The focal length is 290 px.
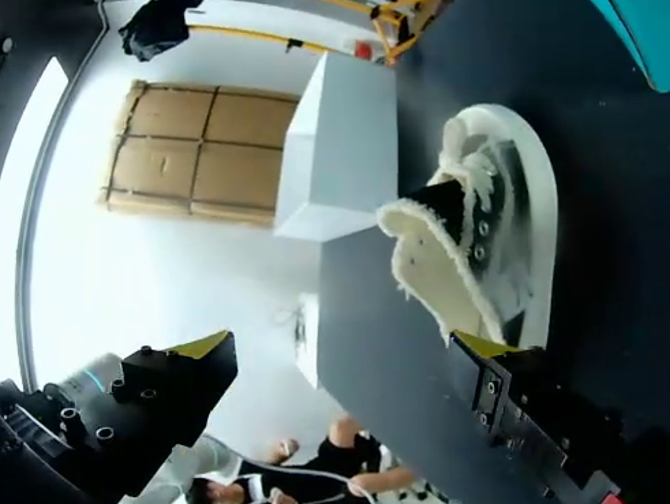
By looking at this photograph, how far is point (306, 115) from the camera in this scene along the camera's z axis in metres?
0.636

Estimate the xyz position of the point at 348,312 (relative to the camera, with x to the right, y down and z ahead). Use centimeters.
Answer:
(2.7, 12.3, 58.6)

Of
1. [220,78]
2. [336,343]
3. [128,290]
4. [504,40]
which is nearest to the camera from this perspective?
[504,40]

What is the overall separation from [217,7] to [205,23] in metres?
0.176

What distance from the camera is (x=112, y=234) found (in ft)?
4.270

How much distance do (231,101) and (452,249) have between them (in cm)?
172.0

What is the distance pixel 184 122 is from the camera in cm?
138.1

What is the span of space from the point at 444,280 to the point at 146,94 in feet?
6.340

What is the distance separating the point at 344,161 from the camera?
1.360 feet

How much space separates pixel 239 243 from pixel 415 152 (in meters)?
1.322

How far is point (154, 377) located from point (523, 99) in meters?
0.329

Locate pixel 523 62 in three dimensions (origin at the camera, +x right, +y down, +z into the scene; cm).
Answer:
(19.0, -18.9, 19.8)

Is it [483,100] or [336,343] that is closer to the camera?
[483,100]

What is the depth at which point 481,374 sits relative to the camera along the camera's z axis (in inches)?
3.10

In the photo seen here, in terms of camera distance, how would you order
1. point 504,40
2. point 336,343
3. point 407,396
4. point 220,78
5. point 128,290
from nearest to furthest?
point 504,40, point 407,396, point 336,343, point 128,290, point 220,78

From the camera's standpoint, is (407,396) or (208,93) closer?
(407,396)

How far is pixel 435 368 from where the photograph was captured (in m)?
0.311

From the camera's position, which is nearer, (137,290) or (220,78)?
(137,290)

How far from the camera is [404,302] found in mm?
394

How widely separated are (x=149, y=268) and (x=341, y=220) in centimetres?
137.3

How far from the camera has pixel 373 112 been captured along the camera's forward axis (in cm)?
43.8

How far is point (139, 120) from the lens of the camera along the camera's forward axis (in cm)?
129.9

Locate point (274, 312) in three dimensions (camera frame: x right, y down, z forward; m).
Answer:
(-0.337, 0.338, 1.583)
